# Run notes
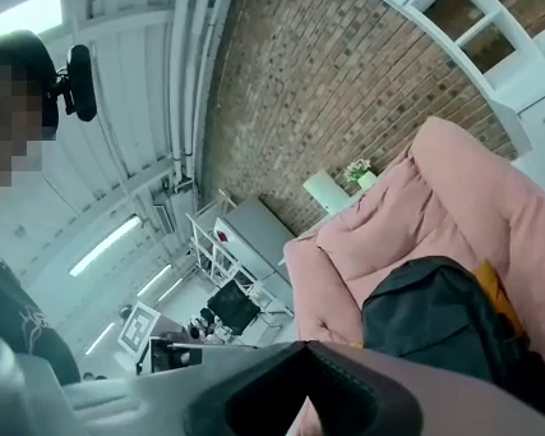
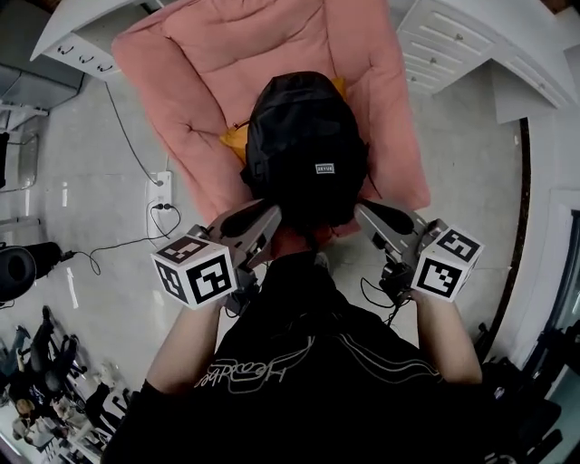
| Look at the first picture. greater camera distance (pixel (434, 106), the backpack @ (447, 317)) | Pixel (434, 106). |
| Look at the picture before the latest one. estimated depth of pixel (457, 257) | 0.31 m. |
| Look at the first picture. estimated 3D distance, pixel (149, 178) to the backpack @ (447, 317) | 3.08 m. |
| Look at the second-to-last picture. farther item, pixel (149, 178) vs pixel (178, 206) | Pixel (178, 206). |
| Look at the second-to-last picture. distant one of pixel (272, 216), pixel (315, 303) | Pixel (272, 216). |
